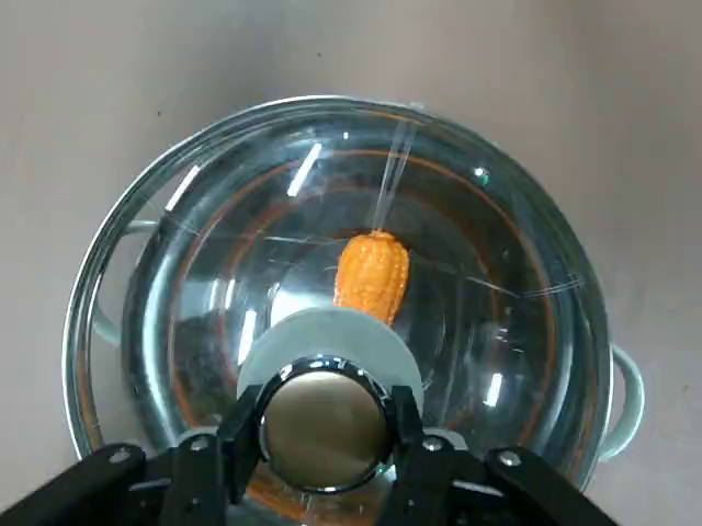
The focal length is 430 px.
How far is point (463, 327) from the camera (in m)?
0.29
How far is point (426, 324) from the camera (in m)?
0.30
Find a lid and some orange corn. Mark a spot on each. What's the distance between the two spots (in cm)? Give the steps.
Lid: pixel (252, 208), depth ≈ 24.7 cm
Orange corn: pixel (374, 262), depth ≈ 25.8 cm
Offset across the image ≈ 7.8 cm
Depth offset = 25.8 − 24.7 = 1.1 cm
Straight-line distance = √(offset across the image² + depth offset²) = √(7.8² + 1.1²) = 7.9 cm
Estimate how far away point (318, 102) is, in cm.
20.4
